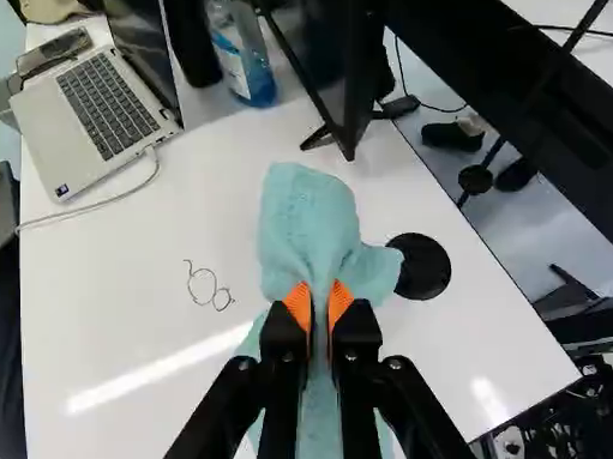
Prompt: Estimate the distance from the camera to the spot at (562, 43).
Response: around 27.6 cm

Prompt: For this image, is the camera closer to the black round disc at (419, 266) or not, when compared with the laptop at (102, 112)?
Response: yep

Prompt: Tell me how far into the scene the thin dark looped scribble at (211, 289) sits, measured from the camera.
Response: around 37.1 cm

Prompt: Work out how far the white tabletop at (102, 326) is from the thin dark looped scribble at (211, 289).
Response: around 14.1 cm

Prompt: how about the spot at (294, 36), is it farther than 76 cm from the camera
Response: nope

